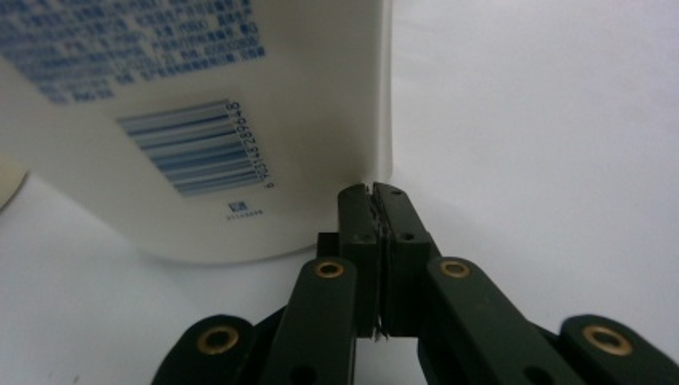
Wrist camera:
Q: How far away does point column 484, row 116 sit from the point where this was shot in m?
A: 0.155 m.
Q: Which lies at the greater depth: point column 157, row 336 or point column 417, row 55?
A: Point column 417, row 55.
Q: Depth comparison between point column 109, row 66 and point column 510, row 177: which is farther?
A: Point column 510, row 177.
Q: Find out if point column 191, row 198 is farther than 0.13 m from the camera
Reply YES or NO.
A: NO.
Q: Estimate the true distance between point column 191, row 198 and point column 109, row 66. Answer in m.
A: 0.032 m.
